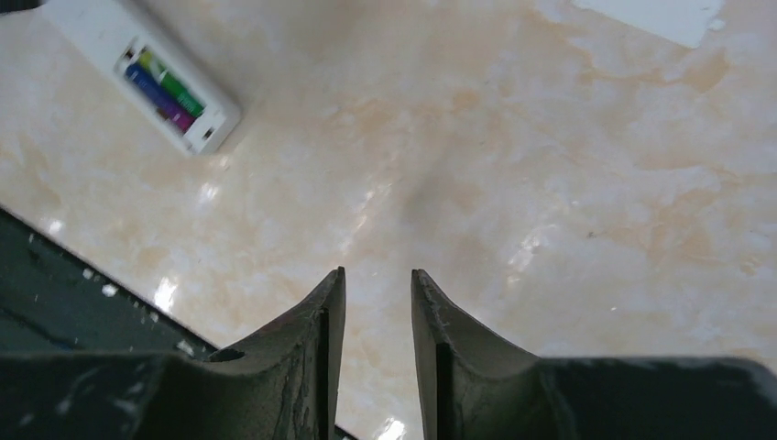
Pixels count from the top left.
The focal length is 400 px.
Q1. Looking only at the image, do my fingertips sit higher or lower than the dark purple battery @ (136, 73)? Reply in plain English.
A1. In the image, the fingertips appear lower than the dark purple battery @ (136, 73).

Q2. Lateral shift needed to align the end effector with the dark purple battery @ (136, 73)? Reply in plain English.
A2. To be in line with the dark purple battery @ (136, 73), the fingertips should slide 12.9 centimetres left.

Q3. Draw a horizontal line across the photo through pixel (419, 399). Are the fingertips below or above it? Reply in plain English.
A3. In the photo, the fingertips are above pixel (419, 399).

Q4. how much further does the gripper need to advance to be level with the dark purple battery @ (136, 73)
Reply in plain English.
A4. Depth-wise, along the approach, the dark purple battery @ (136, 73) lies in front of the fingers by 11.3 centimetres.

